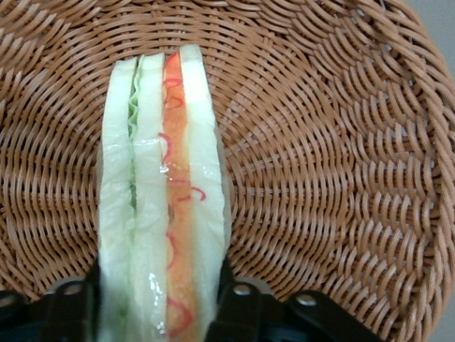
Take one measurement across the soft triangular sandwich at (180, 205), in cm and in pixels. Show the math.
Physical span ~ 5.2 cm
Edges: (99, 202), (229, 207)
Apparent span = sqrt((229 - 99)**2 + (207 - 202)**2) = 130 px
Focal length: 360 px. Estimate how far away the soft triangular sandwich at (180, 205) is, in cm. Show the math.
Distance = focal length * physical span / apparent span = 360 * 5.2 / 130 = 14.4 cm
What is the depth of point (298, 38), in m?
0.20
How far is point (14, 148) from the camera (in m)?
0.22
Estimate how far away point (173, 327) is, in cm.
12.8
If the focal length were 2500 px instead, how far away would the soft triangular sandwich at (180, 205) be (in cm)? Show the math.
Distance = focal length * physical span / apparent span = 2500 * 5.2 / 130 = 100.0 cm
